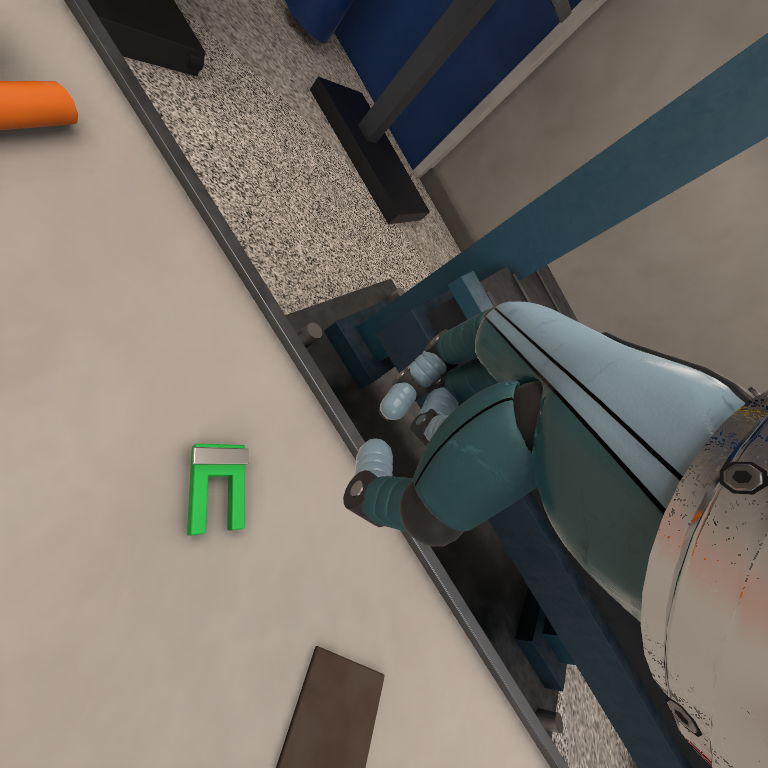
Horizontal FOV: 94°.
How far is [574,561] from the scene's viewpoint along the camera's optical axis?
101.4cm

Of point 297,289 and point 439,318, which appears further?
point 297,289

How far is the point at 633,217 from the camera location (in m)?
2.491

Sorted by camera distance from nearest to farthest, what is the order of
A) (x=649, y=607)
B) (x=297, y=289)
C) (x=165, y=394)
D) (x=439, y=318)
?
(x=649, y=607) < (x=165, y=394) < (x=439, y=318) < (x=297, y=289)

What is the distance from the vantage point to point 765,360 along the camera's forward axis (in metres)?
2.429

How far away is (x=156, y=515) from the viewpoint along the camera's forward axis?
0.922ft

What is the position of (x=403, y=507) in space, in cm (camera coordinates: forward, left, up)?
(9.6, -0.5, -3.3)

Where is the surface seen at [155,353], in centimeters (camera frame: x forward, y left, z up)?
(32.2, 20.6, 2.7)

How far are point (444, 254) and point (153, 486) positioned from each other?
2.937 meters

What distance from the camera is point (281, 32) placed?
7.783 feet

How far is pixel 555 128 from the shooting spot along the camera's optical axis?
99.20 inches

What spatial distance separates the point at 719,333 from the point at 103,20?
369.9cm

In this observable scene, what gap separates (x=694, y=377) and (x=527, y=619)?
84.98 inches

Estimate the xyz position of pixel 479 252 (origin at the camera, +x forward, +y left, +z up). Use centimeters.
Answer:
(117.0, -31.2, 42.9)

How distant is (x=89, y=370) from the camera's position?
28.4cm

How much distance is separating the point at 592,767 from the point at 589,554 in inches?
115.84

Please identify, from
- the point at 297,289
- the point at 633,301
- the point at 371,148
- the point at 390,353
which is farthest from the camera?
the point at 633,301

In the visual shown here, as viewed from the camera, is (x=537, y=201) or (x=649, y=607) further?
(x=537, y=201)

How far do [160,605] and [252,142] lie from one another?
212.1 cm

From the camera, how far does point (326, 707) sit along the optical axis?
31.2 centimetres

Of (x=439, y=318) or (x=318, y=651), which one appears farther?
(x=439, y=318)

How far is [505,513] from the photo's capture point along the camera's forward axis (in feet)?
3.317

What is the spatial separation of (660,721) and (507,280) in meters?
1.381
